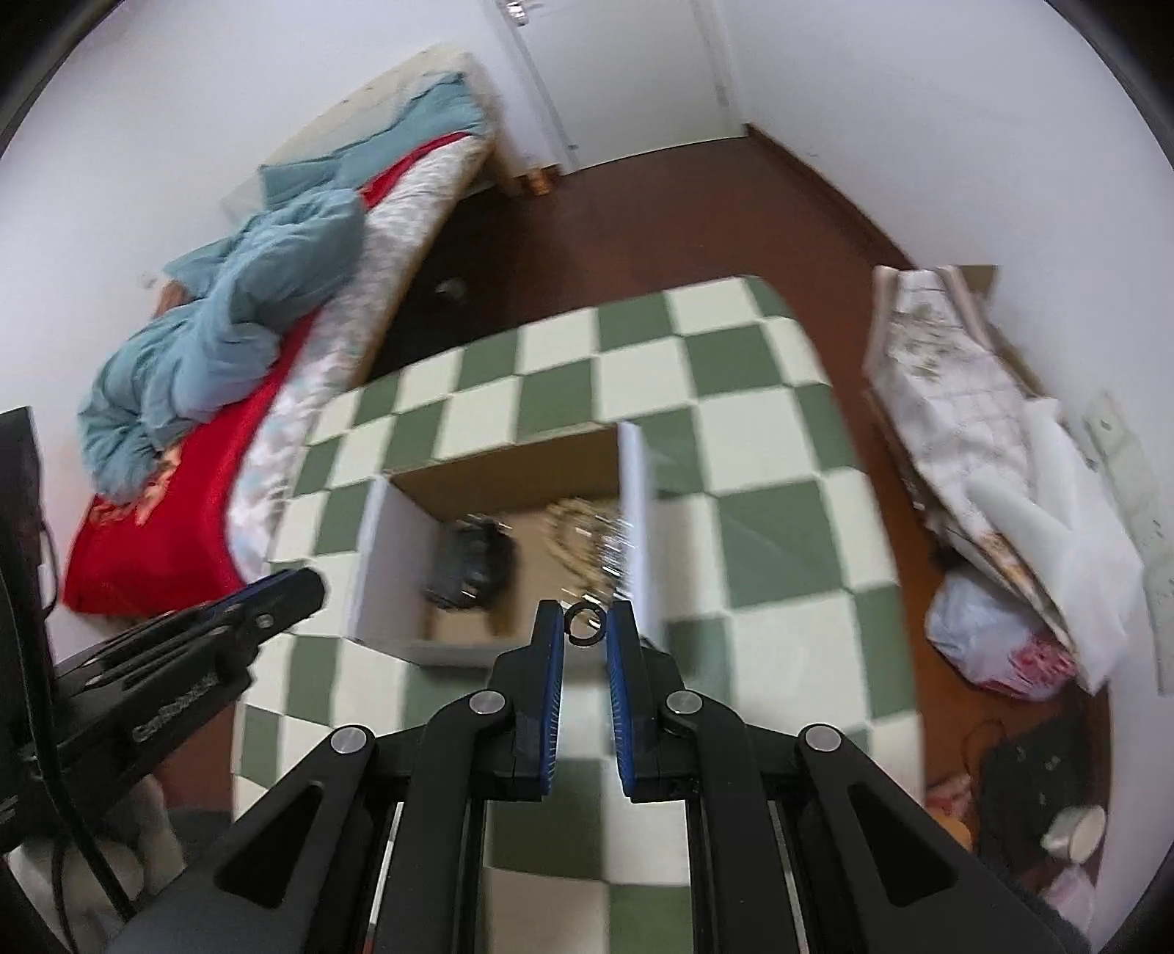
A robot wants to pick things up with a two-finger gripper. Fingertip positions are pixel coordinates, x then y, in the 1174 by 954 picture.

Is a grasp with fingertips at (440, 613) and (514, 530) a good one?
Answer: Yes

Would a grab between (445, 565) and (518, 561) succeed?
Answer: Yes

